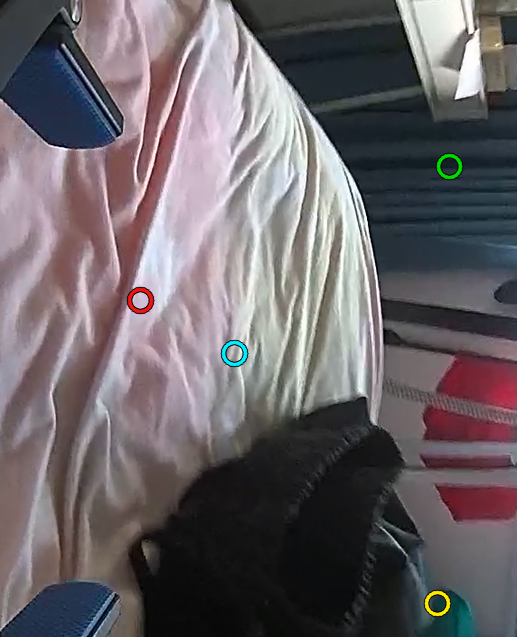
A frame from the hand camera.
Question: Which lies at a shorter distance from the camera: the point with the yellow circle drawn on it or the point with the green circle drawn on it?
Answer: The point with the yellow circle drawn on it

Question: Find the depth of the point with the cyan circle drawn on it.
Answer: Approximately 46.9 centimeters

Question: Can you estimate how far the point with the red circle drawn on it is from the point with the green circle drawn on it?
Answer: Approximately 173.7 centimeters

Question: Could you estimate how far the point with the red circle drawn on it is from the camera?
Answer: Approximately 35.4 centimeters

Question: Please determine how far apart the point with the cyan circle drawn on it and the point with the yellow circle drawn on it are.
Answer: Approximately 134.6 centimeters

